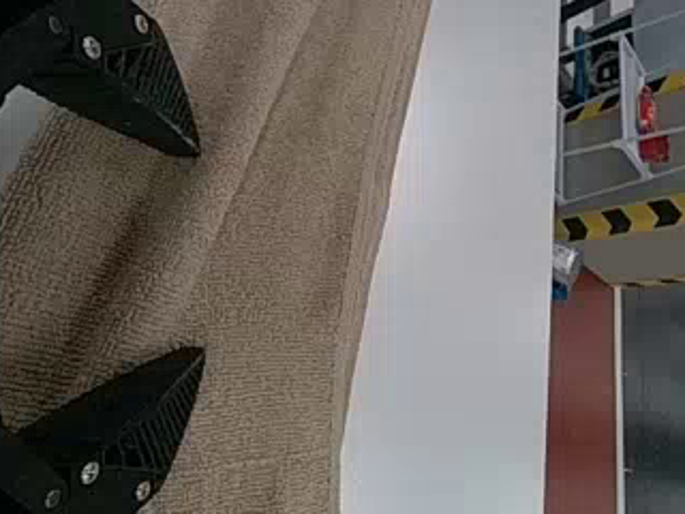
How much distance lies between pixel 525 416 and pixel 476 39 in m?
0.314

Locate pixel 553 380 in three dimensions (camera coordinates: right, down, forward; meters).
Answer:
(0.962, 0.561, 2.045)

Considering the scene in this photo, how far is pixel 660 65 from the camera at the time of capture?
6.635 ft

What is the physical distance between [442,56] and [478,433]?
278 millimetres

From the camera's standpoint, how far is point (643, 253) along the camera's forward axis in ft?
7.000

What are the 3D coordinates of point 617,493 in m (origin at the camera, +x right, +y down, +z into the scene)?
(1.453, 1.252, 2.335)

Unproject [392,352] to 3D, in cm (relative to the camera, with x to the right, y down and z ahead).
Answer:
(3.0, 5.6, 27.0)

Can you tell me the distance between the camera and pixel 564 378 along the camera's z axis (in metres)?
2.123

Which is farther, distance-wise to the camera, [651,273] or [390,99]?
[651,273]

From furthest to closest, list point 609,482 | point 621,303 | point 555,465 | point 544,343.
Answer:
point 621,303 → point 609,482 → point 555,465 → point 544,343

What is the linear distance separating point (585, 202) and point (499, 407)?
2.048 metres

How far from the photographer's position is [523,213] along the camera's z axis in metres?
0.392

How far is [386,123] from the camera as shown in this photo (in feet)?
0.927

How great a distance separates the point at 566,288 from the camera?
1.975 m

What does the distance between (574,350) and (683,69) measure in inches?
54.50

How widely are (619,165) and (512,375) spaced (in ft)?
6.799

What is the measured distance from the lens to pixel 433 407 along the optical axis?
0.283 metres

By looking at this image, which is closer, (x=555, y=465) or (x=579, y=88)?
(x=555, y=465)

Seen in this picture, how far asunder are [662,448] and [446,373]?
3.479 m

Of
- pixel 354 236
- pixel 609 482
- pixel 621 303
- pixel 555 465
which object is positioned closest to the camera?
pixel 354 236

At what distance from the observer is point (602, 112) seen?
7.128ft

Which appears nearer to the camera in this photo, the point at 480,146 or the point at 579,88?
the point at 480,146

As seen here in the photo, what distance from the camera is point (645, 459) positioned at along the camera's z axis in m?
2.635
